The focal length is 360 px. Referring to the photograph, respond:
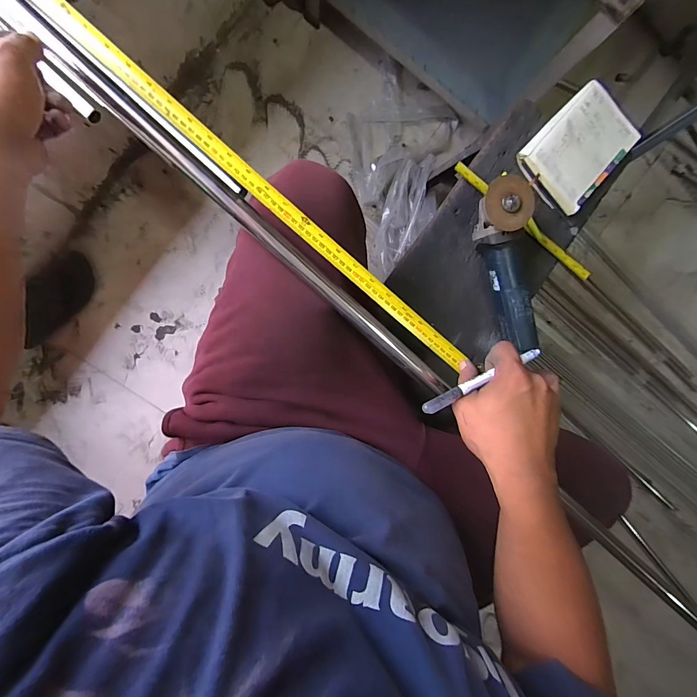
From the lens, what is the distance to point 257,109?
38.72 inches

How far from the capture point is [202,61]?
943 millimetres

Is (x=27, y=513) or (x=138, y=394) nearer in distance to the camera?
(x=27, y=513)

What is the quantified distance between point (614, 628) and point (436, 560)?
4.404 ft

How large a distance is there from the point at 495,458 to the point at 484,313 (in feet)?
1.303

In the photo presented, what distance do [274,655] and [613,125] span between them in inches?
36.96

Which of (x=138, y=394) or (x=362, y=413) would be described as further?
(x=138, y=394)

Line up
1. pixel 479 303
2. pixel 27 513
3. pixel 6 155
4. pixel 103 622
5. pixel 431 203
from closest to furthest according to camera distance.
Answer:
pixel 103 622, pixel 27 513, pixel 6 155, pixel 479 303, pixel 431 203

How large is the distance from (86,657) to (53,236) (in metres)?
1.039

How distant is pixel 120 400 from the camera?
1.002 m

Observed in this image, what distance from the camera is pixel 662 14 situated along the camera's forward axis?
106.0 cm

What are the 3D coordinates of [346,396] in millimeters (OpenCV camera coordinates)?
(-3, 62, 459)

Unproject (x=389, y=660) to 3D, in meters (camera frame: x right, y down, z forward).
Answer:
(0.027, 0.207, 0.238)

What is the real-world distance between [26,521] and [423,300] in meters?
0.608

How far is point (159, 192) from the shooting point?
98.2 centimetres

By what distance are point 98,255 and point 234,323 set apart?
770 mm

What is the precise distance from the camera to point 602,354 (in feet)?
3.646

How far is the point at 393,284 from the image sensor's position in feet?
2.229

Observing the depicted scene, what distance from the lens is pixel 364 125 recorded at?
102.6cm

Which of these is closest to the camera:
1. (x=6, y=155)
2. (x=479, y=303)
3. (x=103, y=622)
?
(x=103, y=622)

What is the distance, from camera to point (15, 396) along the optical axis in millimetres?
952

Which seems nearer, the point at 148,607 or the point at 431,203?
the point at 148,607

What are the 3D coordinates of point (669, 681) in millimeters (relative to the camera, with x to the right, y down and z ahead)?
(1024, 1061, 1143)
